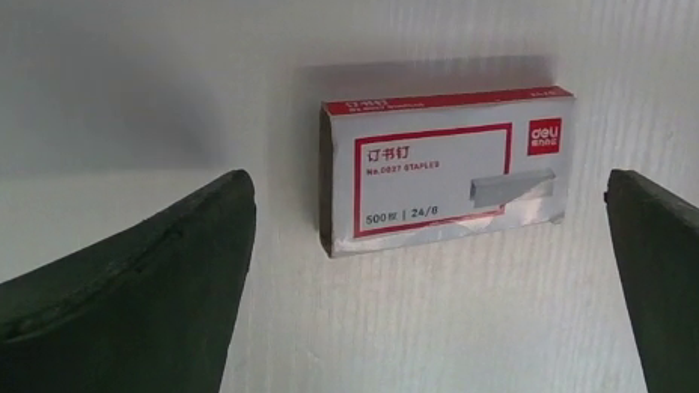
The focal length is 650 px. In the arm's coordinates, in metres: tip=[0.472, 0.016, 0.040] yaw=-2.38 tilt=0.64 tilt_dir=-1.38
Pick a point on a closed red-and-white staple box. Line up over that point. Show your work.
Closed red-and-white staple box: at (448, 167)
Going straight down, the gripper lands at: (410, 162)
Offset right in the image ≈ 0.010 m
Offset up in the image ≈ -0.004 m
Image right, in the arm's axes = (cos(yaw), sin(yaw)) = (cos(-2.38), sin(-2.38)) = (-0.724, -0.690)
Image up, in the arm's axes = (-sin(yaw), cos(yaw)) = (0.690, -0.724)
Move = offset right · image right + offset up · image up = 0.010 · (-0.724, -0.690) + (-0.004) · (0.690, -0.724) = (-0.010, -0.004) m
Target = tip + move = (0.472, 0.016) + (-0.010, -0.004) = (0.462, 0.012) m
Distance to move = √((-0.010)² + (-0.004)²) = 0.011 m
Lined up to begin with (within 0.02 m)? 0.011 < 0.02, so yes
